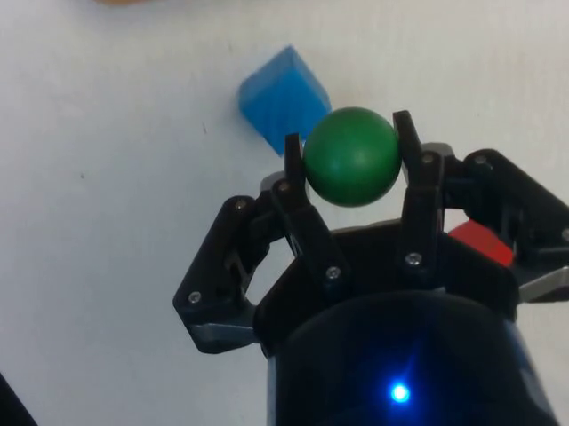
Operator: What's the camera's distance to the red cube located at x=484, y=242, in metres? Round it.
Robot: Approx. 0.47 metres.
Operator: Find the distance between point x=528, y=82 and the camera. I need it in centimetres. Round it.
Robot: Approx. 42 centimetres.
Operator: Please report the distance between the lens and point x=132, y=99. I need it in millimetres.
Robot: Approx. 420 millimetres.
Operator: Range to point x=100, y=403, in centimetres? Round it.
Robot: Approx. 62 centimetres.
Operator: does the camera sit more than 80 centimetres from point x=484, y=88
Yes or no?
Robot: No.
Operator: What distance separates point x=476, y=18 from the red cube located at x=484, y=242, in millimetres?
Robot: Approx. 185 millimetres.
